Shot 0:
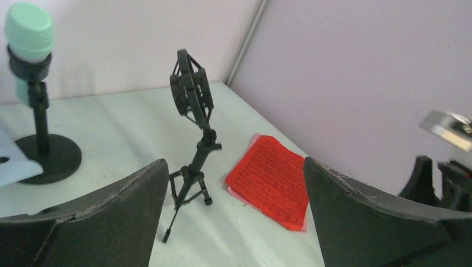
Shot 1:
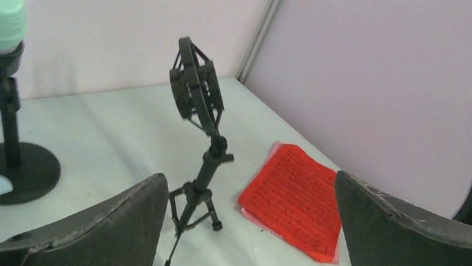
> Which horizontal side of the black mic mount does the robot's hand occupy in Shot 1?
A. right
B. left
A.
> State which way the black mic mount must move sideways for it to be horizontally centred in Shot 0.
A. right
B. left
A.
